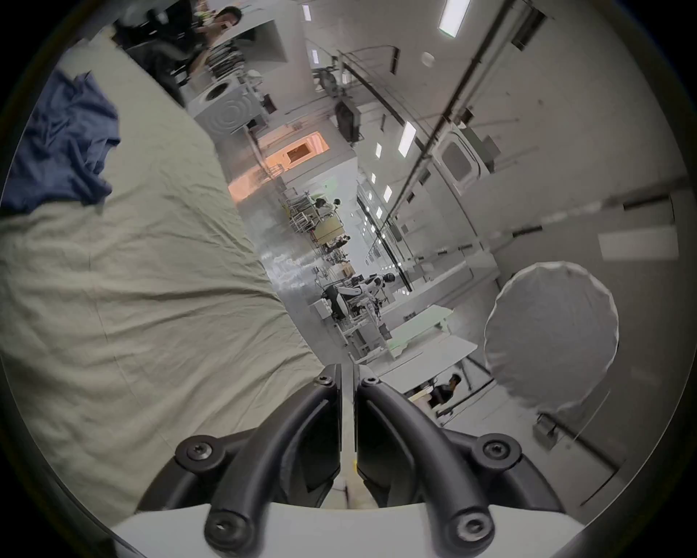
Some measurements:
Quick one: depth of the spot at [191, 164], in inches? About 21.5 in
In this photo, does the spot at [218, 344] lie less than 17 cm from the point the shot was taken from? Nope
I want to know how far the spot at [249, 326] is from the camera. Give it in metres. About 0.609 m
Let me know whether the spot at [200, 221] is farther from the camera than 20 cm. Yep
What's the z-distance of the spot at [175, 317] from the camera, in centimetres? About 32.0 cm
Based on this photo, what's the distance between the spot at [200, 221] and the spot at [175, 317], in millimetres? About 366 mm
